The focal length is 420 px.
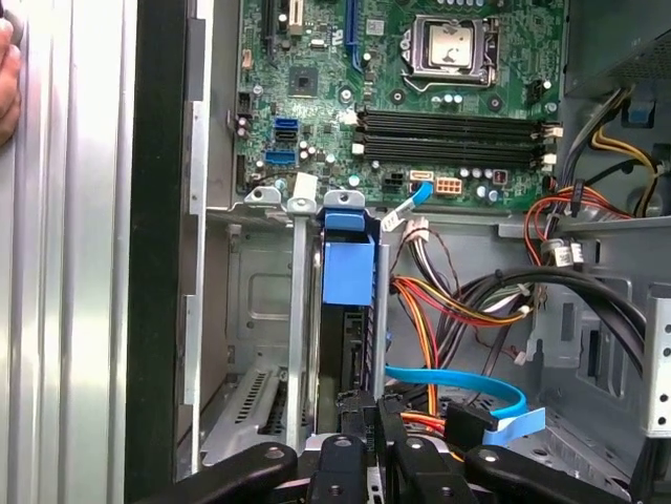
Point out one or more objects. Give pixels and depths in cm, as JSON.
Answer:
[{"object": "disk", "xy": [348, 271], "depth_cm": 17.8}, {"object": "case", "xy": [158, 264], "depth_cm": 15.9}, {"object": "motherboard", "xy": [419, 126], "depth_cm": 31.2}]

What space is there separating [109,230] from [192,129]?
212 millimetres

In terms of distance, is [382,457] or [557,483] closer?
[557,483]

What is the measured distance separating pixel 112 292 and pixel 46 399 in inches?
4.07

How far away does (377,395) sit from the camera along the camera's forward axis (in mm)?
189

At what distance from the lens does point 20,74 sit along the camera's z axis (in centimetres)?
32.4

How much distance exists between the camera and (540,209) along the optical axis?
30.3 cm

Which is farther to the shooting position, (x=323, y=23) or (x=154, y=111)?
(x=323, y=23)

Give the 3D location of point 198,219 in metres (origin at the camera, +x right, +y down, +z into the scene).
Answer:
(-0.055, -0.015, 0.166)

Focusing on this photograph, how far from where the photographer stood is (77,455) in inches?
13.26

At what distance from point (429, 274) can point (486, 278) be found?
0.132 feet

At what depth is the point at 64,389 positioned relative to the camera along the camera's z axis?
335 mm

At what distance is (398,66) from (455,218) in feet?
0.412

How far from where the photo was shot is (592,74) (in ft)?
0.975

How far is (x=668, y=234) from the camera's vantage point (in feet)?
0.698

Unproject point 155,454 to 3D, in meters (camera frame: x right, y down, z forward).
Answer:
(-0.071, 0.078, 0.162)

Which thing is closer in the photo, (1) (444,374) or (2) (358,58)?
(1) (444,374)

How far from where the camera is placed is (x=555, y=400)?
12.28 inches
